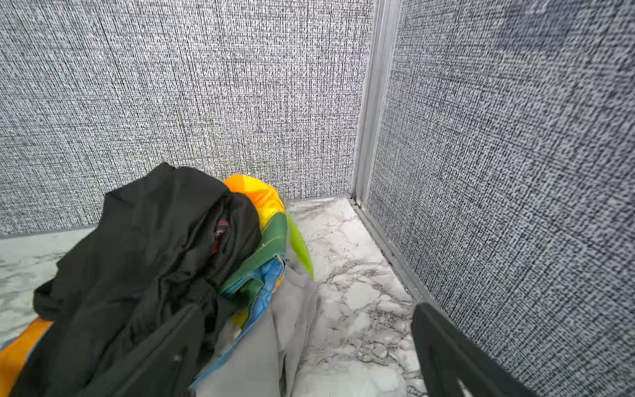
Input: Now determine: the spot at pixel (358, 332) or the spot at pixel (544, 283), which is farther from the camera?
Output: the spot at pixel (358, 332)
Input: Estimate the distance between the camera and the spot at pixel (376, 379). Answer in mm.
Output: 261 mm
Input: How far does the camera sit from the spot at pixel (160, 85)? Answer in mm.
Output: 426 mm
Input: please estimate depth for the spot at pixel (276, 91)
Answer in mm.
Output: 473 mm
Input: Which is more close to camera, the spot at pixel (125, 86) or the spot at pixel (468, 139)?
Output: the spot at pixel (468, 139)
